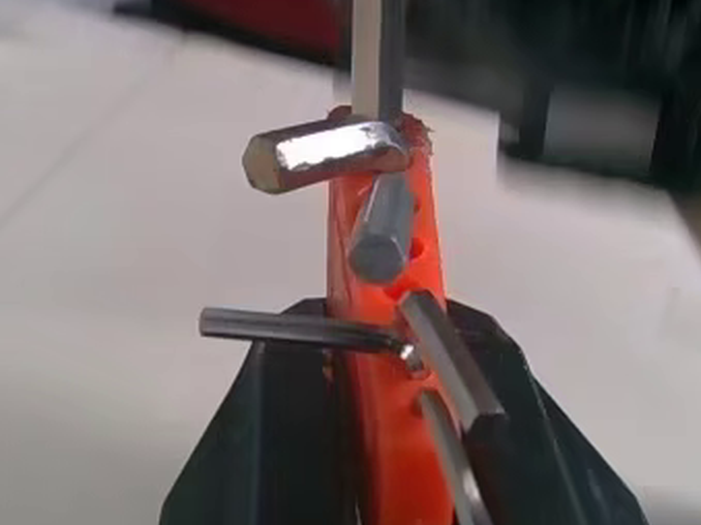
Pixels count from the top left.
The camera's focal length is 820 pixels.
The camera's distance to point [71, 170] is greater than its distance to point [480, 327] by 0.33 m.
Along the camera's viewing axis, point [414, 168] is 0.08 m out.
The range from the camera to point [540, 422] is 0.07 m.
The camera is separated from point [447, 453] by 0.06 m.
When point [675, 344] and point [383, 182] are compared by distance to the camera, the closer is point [383, 182].
